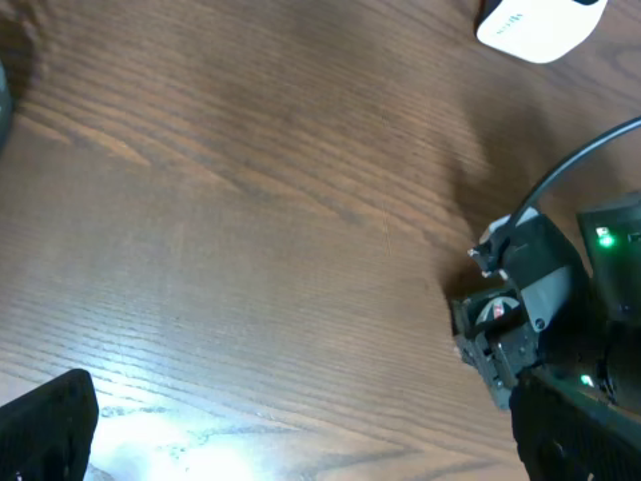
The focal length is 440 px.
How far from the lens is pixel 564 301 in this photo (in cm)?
29.8

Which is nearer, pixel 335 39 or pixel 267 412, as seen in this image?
pixel 267 412

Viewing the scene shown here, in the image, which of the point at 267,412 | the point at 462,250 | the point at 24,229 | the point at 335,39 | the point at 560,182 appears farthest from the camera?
the point at 560,182

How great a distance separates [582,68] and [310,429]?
0.44m

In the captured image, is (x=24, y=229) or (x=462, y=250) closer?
(x=24, y=229)

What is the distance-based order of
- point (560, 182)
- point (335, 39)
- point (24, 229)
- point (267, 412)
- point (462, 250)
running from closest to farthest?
point (24, 229) < point (267, 412) < point (335, 39) < point (462, 250) < point (560, 182)

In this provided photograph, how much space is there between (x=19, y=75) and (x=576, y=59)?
0.51 meters

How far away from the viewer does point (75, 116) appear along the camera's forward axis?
323 millimetres

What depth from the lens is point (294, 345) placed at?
0.36m

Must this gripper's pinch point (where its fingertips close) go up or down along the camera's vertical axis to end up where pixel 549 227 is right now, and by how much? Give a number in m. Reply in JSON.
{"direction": "up", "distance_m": 0.043}

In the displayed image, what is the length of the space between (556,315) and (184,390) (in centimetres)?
27.7

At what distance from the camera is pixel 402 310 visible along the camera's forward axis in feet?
1.28

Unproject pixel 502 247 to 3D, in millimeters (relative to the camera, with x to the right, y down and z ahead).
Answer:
(126, 5, 307)

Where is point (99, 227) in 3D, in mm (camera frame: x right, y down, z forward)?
(-170, -10, 325)

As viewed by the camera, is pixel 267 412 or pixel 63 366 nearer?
pixel 63 366

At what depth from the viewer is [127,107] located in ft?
1.09

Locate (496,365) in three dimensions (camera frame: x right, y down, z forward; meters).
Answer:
(0.125, 0.089, 0.314)

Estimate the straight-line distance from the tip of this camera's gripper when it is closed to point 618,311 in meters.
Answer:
0.21

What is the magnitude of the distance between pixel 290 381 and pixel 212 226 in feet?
0.47

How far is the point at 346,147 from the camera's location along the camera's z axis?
38.0 centimetres

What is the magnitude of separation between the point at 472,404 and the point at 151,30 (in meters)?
0.43

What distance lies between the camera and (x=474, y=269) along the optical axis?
410mm

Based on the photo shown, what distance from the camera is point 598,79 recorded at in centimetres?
45.7

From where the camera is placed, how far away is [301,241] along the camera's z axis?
14.45 inches

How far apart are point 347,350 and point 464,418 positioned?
0.13 meters

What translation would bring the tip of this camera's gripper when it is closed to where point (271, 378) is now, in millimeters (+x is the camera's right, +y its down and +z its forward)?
(-35, 80, 262)

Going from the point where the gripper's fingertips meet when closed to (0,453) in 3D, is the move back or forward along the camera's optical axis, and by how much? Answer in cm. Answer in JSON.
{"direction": "back", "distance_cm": 2.7}
